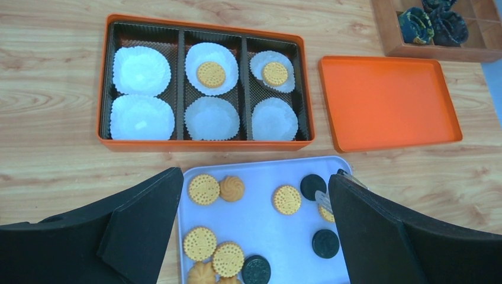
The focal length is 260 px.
| golden cookie pixel | x=211, y=74 |
